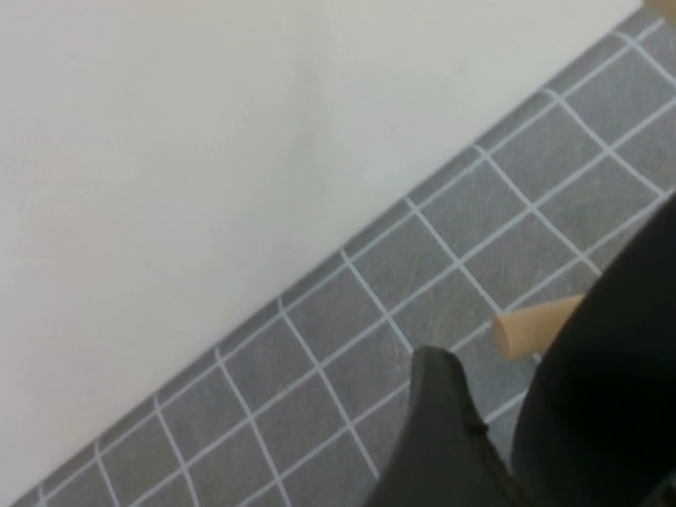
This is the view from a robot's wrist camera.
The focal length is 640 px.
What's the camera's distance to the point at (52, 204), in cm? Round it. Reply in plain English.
The estimated depth of the point at (52, 204) from the camera is 27cm.
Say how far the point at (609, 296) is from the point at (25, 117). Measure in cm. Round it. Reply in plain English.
A string stretched from the point at (609, 296) to the point at (25, 117) would measure 22cm.
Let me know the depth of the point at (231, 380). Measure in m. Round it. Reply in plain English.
From where the picture was taken, the point at (231, 380) is about 0.38m away.
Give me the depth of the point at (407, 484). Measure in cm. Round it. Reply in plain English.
The point at (407, 484) appears at a camera distance of 7cm.
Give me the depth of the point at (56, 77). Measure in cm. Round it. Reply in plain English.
In this image, the depth of the point at (56, 77) is roughly 24cm.
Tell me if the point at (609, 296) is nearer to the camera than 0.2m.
yes
